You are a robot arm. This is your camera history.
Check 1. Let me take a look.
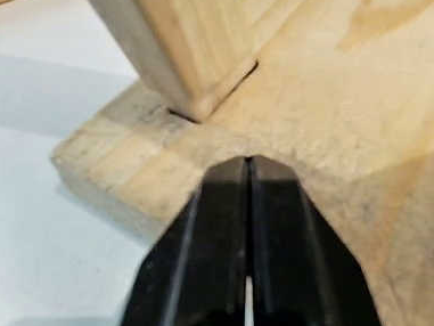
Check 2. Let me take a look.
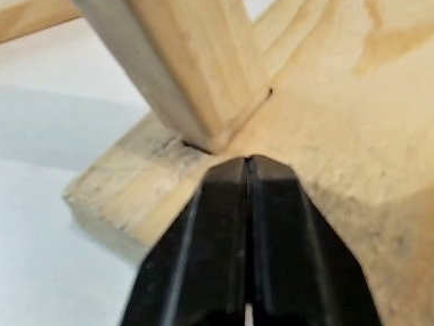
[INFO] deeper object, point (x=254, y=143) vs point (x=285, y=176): point (x=254, y=143)
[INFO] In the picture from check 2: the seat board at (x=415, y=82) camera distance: 11.7 centimeters
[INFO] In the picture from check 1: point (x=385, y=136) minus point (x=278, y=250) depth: 4.4 centimeters
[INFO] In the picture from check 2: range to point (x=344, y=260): 6.1 centimeters
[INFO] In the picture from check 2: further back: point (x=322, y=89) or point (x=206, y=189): point (x=322, y=89)
